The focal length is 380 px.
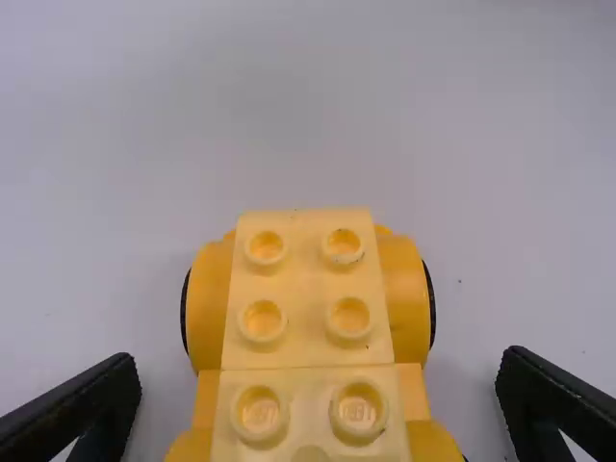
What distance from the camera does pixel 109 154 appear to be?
0.532ft

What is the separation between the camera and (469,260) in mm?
128

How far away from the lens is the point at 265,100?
18.5 centimetres

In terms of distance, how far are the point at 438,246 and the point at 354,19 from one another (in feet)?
0.591

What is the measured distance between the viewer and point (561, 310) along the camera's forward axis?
116mm

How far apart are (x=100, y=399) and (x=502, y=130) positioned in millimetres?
180

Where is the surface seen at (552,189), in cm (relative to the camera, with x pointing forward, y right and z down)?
(14.8, 9.4, -1.8)

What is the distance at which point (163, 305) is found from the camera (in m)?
0.118

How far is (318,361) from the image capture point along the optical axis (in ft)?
0.220

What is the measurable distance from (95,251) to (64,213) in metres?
0.026

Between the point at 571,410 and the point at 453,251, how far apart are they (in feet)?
0.219

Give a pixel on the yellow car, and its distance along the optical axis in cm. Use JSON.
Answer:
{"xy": [308, 288], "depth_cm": 7.6}

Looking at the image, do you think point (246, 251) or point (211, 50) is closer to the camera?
point (246, 251)

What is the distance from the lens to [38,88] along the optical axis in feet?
0.638

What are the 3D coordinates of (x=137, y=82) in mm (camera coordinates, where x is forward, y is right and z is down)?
(197, -95, -81)

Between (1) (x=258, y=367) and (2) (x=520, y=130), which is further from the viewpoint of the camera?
(2) (x=520, y=130)

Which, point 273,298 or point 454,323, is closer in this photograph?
point 273,298

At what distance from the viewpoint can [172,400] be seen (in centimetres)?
10.1
